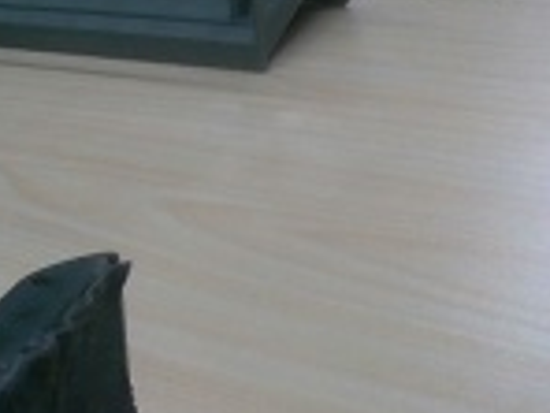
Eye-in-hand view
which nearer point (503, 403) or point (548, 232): point (503, 403)
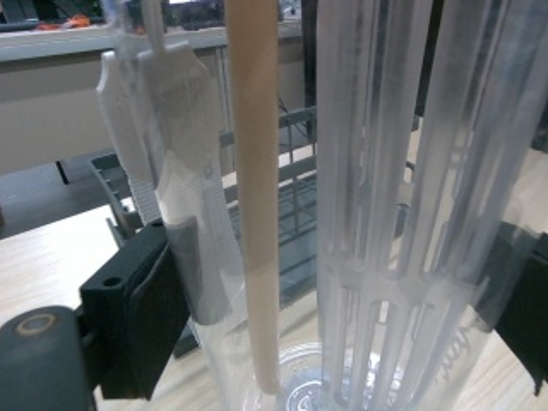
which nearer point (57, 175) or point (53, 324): point (53, 324)
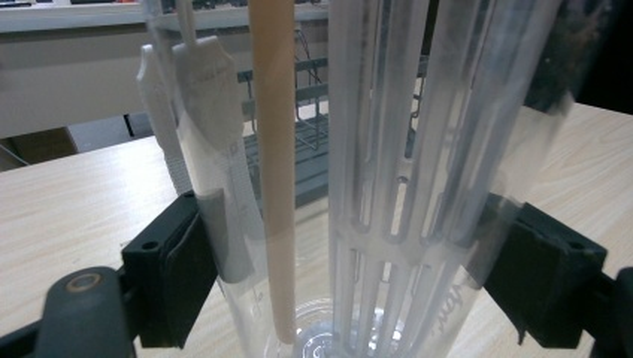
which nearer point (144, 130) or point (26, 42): point (26, 42)
